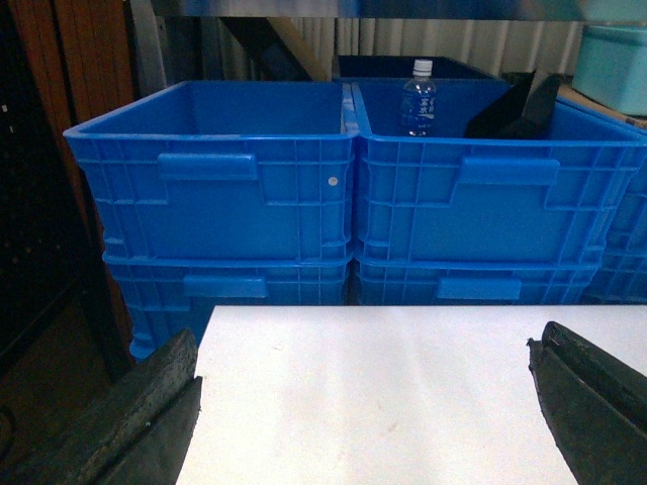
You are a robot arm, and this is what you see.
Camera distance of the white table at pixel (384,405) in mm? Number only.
383
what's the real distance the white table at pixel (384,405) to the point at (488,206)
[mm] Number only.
247
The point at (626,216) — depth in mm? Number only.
513
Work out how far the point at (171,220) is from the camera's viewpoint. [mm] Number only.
467
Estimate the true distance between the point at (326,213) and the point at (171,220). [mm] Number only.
177
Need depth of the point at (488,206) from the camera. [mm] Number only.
462
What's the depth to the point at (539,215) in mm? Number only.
469
